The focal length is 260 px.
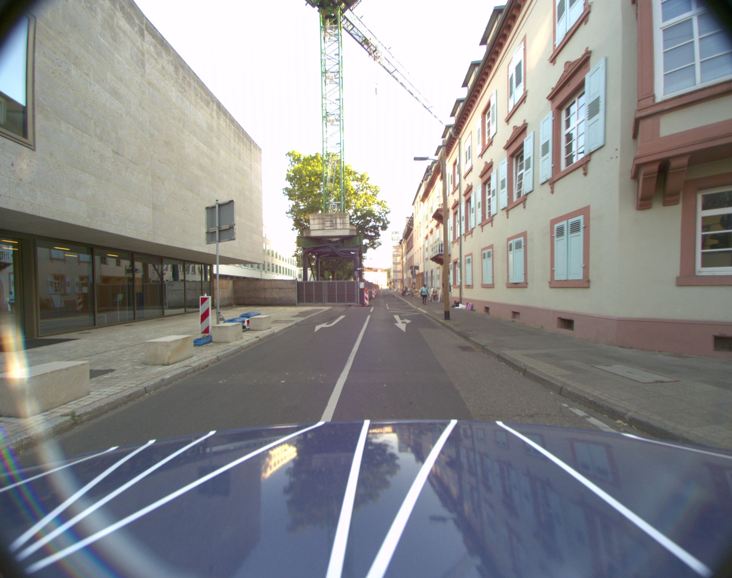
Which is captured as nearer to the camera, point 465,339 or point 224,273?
point 465,339

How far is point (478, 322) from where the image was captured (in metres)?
10.6

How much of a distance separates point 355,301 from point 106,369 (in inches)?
612

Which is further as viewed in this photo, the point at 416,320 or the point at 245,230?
the point at 245,230

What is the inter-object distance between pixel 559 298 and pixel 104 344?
1297cm

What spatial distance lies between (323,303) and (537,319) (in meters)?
14.9

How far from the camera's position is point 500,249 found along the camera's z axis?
35.7 feet

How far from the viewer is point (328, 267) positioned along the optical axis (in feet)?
141

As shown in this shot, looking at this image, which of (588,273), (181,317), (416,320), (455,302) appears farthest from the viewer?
(455,302)

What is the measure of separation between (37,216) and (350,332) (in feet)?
26.9

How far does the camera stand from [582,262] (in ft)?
21.1

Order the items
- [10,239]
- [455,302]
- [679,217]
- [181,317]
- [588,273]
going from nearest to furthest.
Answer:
1. [679,217]
2. [588,273]
3. [10,239]
4. [181,317]
5. [455,302]

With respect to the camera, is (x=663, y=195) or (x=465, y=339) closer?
(x=663, y=195)

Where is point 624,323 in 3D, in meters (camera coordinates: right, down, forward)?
(5.37, 0.65, 5.37)

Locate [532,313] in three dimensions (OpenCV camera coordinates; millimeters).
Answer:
(5488, 734, 8565)

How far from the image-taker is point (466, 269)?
48.7 feet

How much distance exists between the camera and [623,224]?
532cm

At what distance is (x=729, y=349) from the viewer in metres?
4.59

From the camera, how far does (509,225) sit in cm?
1004

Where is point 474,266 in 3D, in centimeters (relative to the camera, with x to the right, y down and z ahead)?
(580, -137, 1387)

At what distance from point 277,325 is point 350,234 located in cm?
1551

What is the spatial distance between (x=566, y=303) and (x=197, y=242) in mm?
13410

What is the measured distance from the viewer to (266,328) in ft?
30.2
